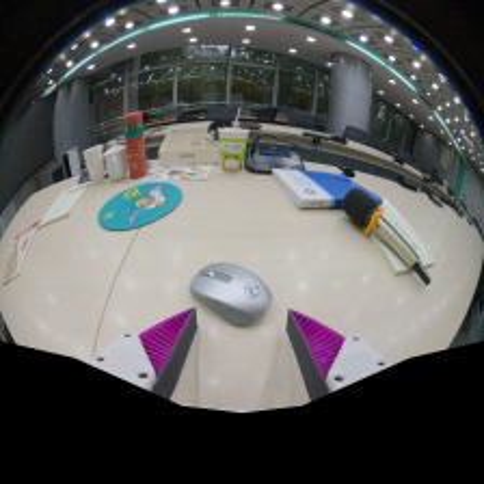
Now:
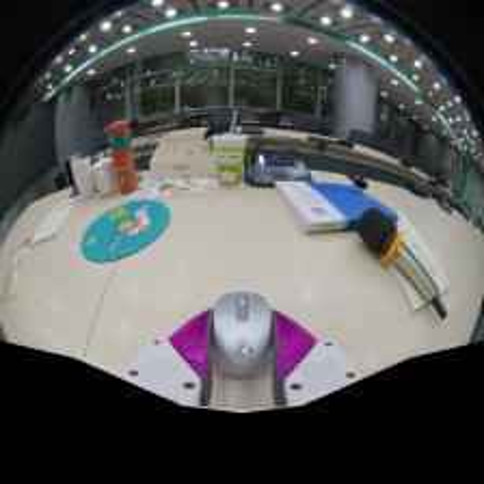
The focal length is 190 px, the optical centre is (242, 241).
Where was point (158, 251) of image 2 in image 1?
[175, 220]
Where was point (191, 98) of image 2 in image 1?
[187, 93]
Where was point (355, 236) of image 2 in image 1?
[341, 213]
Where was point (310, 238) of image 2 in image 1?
[302, 213]
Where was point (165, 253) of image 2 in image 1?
[181, 221]
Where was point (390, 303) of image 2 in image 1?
[373, 264]
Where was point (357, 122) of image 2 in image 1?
[353, 119]
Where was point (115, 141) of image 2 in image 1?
[129, 130]
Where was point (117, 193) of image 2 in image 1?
[128, 178]
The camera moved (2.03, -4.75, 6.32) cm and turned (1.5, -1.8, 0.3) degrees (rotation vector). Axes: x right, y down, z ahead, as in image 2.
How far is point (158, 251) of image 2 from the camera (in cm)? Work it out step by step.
Match in image 1: (175, 220)
Lens distortion: too large to triangulate
Depth by eye ≈ 29.0 cm
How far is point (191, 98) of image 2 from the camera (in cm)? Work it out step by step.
Match in image 1: (187, 93)
Lens distortion: too large to triangulate
Depth by eye ≈ 365.4 cm
